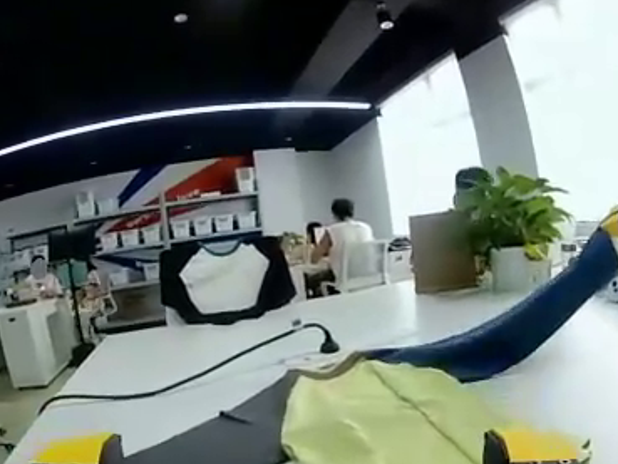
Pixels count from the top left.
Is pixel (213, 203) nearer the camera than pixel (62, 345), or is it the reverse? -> pixel (62, 345)
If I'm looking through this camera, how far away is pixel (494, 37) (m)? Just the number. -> 2.44
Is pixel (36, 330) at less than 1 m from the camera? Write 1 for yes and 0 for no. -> 0
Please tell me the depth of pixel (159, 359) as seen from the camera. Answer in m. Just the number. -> 0.69
